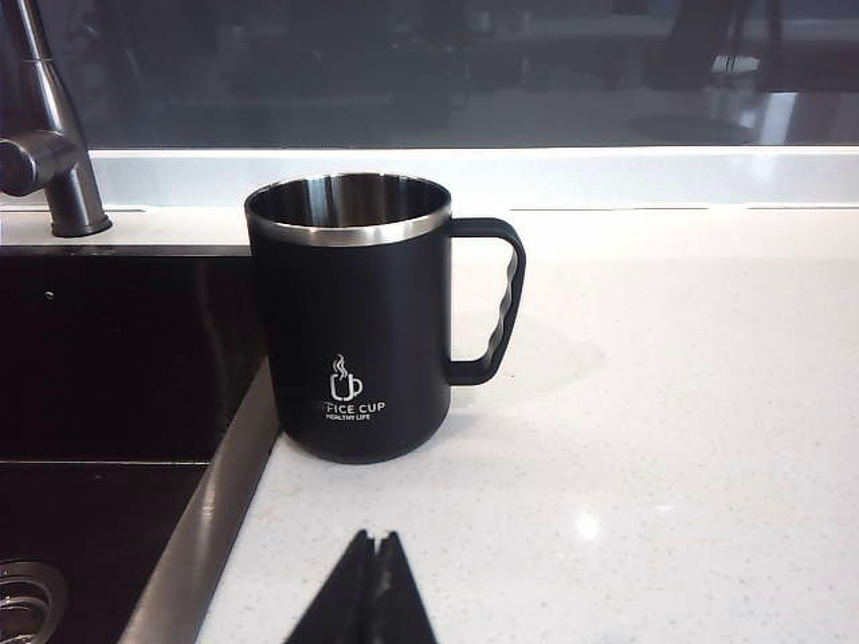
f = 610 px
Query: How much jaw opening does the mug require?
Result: 109 millimeters.
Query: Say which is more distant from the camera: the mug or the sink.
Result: The sink.
